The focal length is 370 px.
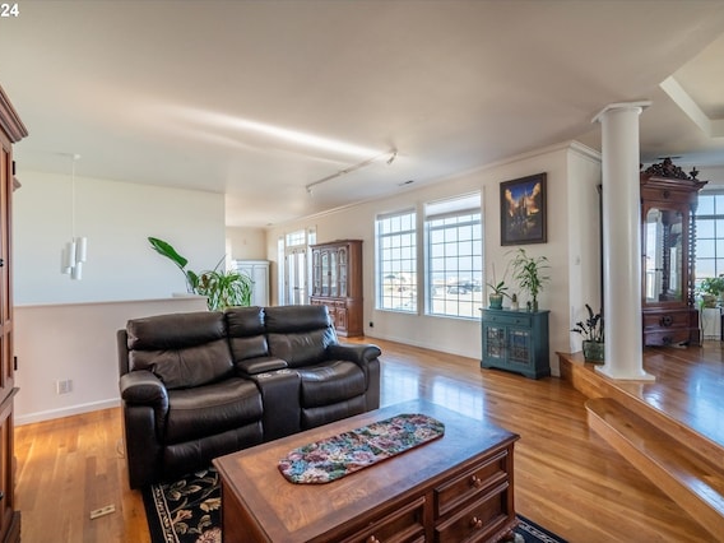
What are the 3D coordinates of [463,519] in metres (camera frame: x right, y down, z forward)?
(0.44, 1.07, 1.61)

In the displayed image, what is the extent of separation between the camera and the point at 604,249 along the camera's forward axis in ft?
11.4

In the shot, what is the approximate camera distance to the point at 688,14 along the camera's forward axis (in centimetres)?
217

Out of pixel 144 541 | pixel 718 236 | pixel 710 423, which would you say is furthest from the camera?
pixel 718 236

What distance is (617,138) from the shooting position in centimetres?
336

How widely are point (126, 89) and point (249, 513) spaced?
10.3 feet

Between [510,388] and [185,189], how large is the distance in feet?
18.4

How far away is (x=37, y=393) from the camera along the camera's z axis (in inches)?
137

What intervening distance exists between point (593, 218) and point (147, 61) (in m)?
4.88

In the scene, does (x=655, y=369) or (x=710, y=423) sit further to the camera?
(x=655, y=369)

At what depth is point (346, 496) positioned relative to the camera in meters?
1.39

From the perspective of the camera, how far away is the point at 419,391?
13.3 feet

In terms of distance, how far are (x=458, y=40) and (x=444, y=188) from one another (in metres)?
3.60

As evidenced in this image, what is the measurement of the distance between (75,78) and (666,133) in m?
5.60

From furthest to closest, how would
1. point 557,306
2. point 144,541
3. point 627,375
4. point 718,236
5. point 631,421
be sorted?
point 718,236
point 557,306
point 627,375
point 631,421
point 144,541

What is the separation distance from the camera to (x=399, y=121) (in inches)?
143

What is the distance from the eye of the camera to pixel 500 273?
5077mm

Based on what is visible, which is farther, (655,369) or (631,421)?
(655,369)

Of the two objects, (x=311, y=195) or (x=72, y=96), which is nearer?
(x=72, y=96)

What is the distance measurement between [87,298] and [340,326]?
4250mm

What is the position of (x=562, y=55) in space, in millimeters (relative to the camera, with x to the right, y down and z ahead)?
(1377, -1479, 2541)

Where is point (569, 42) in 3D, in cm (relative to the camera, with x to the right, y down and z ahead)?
(134, -148, 240)

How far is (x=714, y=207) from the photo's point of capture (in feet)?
17.6
